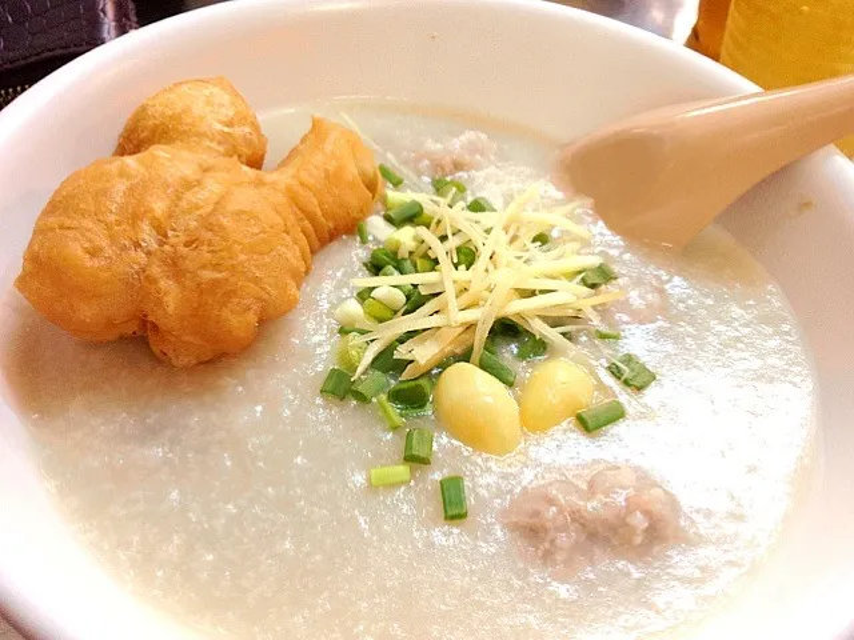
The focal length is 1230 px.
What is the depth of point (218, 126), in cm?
26.2
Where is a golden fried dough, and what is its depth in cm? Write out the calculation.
Position in the image: (194, 227)
Opposite edges: (26, 296), (370, 152)
Size in the image = √((370 - 26)² + (296 - 152)²) = 373 px
Physical size ≈ 7.2 cm
Depth = focal length × physical size / size in the image = 1230 × 7.2 / 373 = 23.7 cm
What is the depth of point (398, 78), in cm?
32.2
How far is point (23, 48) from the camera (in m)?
0.318
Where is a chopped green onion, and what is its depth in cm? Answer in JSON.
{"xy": [631, 372], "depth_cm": 25.1}
